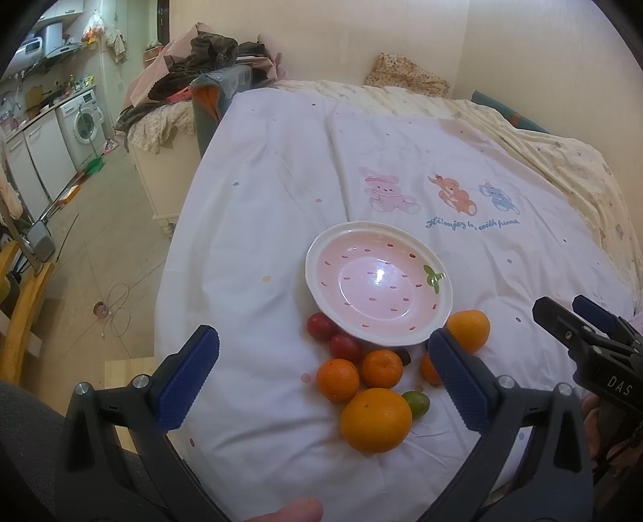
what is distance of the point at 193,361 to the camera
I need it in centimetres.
It's roughly 8.0 centimetres from the lens.
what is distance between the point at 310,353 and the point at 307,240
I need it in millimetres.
Somewhere around 160 millimetres.
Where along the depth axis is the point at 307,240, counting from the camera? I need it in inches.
About 13.5 inches.
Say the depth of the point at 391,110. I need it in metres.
0.892 metres or so.
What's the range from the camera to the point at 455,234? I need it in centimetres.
Roughly 39.8 centimetres.
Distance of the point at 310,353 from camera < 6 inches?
no
